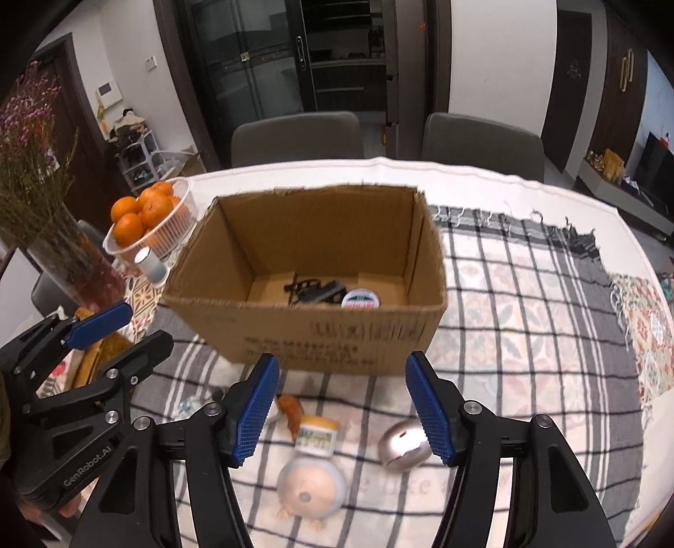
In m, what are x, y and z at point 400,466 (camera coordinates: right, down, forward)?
(0.057, 0.169, 0.204)

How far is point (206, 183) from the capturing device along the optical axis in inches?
23.91

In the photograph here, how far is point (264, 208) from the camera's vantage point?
273 mm

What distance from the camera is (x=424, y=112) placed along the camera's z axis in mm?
1228

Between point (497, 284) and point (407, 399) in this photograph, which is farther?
point (497, 284)

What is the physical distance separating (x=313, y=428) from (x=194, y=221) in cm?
49.7

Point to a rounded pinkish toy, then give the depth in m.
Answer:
(311, 491), 0.189 m

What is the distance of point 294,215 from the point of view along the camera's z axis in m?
0.280

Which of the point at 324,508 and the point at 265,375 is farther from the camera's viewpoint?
the point at 324,508

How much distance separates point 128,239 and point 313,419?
0.457 meters

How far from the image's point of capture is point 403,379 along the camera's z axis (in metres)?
0.277

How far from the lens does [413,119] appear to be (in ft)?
4.209

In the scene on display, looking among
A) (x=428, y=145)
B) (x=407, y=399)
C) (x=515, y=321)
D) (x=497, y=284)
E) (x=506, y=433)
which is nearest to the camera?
(x=506, y=433)

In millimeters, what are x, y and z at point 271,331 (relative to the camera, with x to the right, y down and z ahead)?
(-55, 32, 197)

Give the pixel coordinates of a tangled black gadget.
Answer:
(314, 290)

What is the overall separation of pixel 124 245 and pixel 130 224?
0.043 m

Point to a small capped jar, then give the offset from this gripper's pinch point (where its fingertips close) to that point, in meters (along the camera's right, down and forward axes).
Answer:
(316, 434), offset (-0.024, 0.099, 0.089)

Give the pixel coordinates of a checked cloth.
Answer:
(526,295)

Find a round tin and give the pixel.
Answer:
(360,300)

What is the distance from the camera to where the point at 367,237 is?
0.981 ft

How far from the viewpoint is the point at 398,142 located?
1.445m

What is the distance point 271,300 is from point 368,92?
126.72 inches
